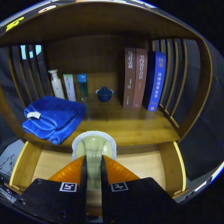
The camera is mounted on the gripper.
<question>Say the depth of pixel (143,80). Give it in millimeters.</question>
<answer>~331mm</answer>
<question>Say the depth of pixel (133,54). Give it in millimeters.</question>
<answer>~270mm</answer>
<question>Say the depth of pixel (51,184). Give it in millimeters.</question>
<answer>~48mm</answer>
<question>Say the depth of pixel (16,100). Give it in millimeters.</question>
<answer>~750mm</answer>
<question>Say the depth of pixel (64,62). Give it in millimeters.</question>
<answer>~403mm</answer>
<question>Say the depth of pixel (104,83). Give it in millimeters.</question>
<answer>~496mm</answer>
